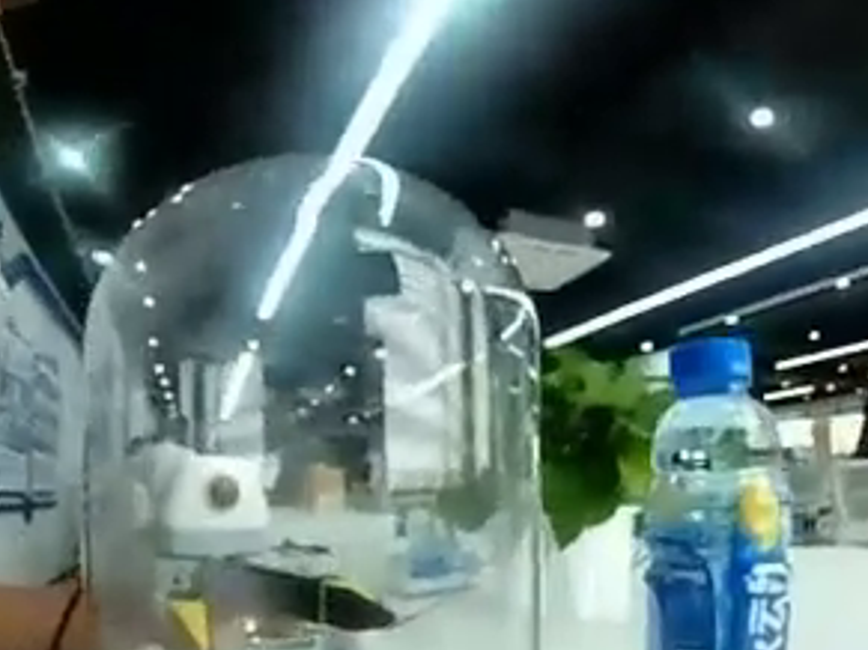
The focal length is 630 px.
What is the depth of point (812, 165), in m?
2.953
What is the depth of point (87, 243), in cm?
427.6
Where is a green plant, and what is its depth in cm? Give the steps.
Pixel: (598, 439)
Opposite edges: (605, 359), (605, 520)
Span in pixels = 520 - 359 = 161 px
True span ≈ 17.8 cm
Distance from the camera = focal length * true span / span in pixels = 630 * 17.8 / 161 = 69.7 cm
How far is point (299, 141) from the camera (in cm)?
320.1
